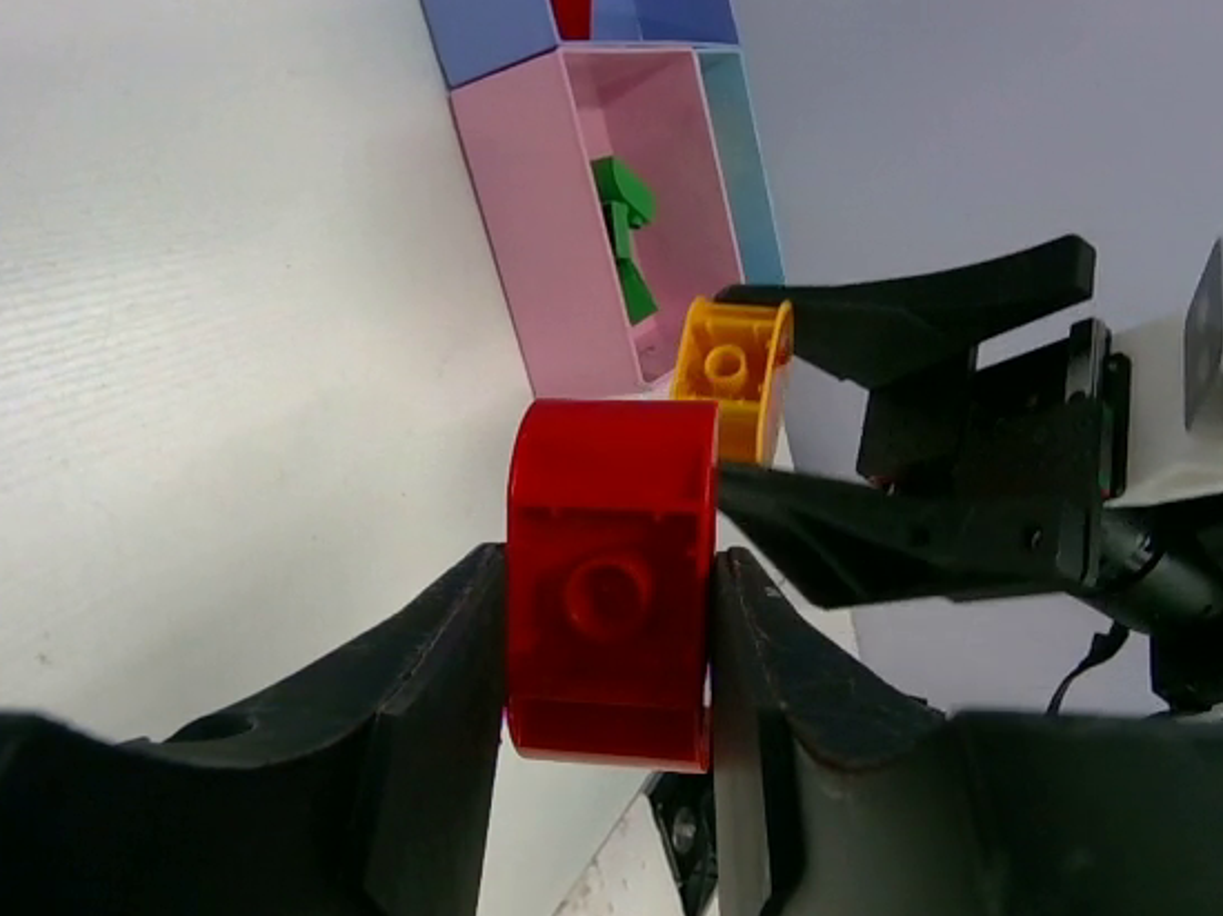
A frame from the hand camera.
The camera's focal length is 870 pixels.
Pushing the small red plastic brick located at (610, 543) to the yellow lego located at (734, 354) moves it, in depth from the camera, farther
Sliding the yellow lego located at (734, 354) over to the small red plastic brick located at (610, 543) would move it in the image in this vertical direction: down.
